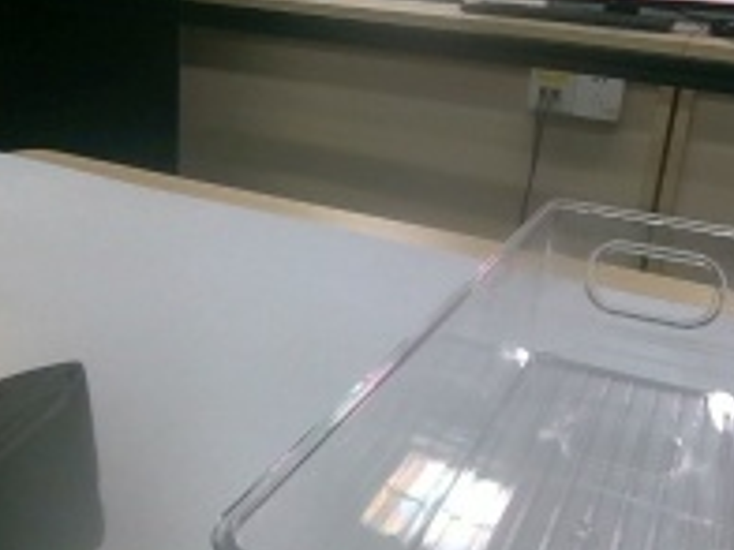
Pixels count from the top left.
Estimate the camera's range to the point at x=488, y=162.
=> 158.3 cm.
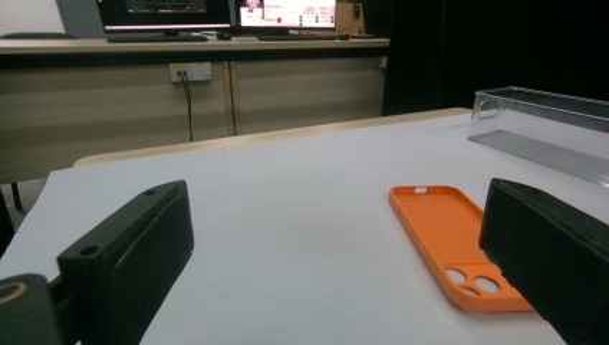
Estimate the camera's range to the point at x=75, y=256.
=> 5.5 cm.
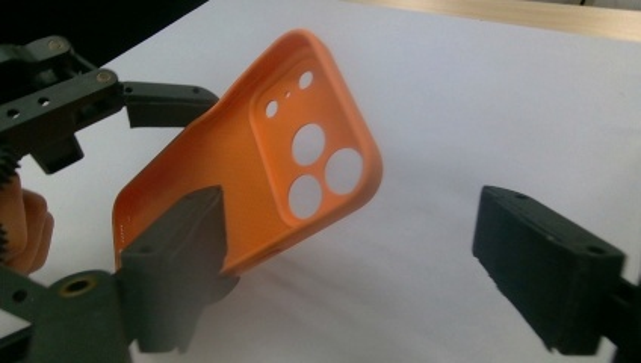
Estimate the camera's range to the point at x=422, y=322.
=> 17.1 cm.
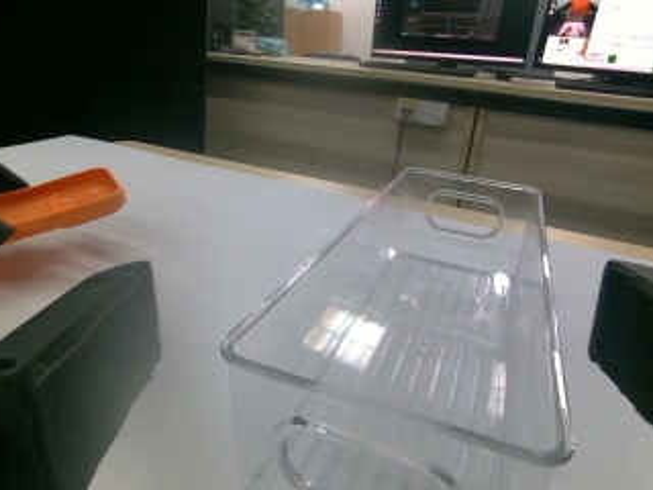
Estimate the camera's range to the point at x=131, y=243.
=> 36.0 cm.
